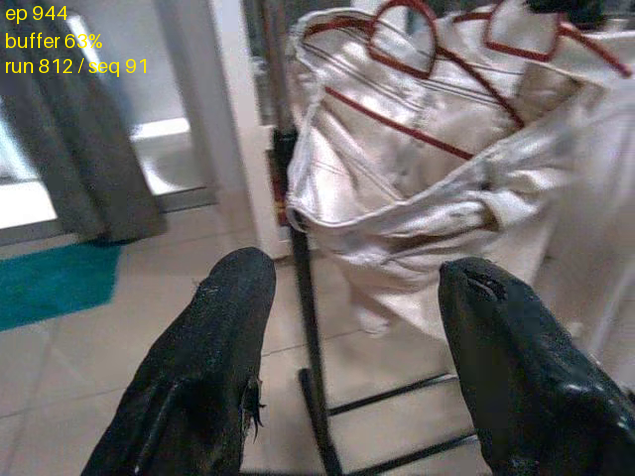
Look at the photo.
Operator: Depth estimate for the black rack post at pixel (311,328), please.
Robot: Approx. 59.9 cm.
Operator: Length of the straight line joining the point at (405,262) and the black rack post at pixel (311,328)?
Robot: Approx. 24.5 cm.
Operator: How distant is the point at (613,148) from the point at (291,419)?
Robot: Approx. 77.2 cm.
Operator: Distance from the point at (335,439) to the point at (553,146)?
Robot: Approx. 70.4 cm.
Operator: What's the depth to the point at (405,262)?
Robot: Approx. 40.4 cm.
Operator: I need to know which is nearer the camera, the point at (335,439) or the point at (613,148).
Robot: The point at (613,148).
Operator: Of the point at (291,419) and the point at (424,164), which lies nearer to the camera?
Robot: The point at (424,164).
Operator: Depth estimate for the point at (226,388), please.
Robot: Approx. 6.4 cm.
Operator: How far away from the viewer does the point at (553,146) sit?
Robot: Approx. 42.3 cm.
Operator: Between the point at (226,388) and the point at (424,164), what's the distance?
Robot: Approx. 44.8 cm.
